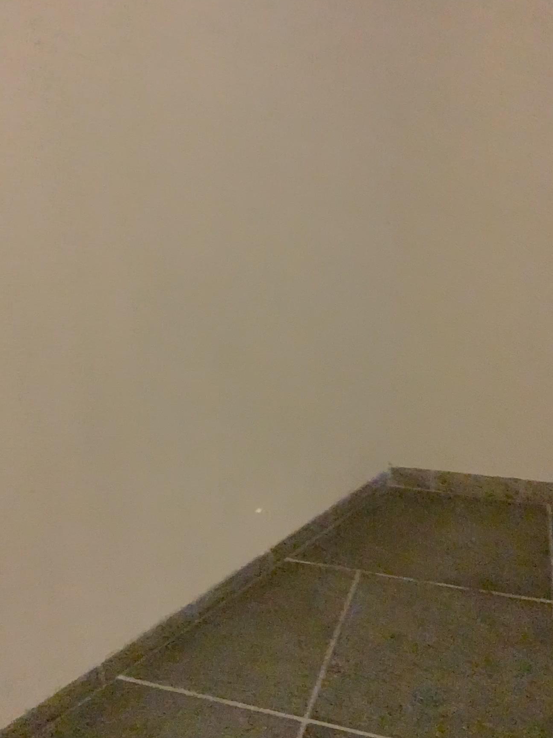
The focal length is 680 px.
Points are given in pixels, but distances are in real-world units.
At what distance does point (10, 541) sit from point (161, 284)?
65 centimetres

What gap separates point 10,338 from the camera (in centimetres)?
135

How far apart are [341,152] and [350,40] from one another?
0.33 m

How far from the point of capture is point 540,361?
229 cm

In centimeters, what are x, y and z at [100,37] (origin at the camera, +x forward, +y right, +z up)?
(137, -36, 67)

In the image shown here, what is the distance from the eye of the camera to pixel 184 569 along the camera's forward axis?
6.10ft

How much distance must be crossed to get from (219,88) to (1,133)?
1.93ft

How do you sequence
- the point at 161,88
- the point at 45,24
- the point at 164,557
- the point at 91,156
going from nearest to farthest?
the point at 45,24
the point at 91,156
the point at 161,88
the point at 164,557

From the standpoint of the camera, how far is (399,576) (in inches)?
79.8

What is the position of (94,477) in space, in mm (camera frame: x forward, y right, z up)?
(1569, -416, -246)

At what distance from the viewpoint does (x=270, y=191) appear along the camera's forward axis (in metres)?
1.84

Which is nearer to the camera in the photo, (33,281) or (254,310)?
(33,281)

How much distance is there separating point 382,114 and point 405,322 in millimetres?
700

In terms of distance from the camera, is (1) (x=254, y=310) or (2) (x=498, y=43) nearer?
(1) (x=254, y=310)

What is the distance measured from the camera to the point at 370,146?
7.13 ft

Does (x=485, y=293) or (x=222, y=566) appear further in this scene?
(x=485, y=293)

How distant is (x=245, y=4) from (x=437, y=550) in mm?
1648

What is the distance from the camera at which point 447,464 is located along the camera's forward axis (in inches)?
99.3

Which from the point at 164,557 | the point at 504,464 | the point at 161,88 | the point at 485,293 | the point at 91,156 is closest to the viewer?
the point at 91,156

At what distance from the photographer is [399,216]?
2258mm

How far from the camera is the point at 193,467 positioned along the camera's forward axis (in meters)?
1.82

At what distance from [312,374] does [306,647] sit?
79 cm

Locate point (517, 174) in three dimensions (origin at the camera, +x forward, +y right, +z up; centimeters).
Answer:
(213, 76, 61)
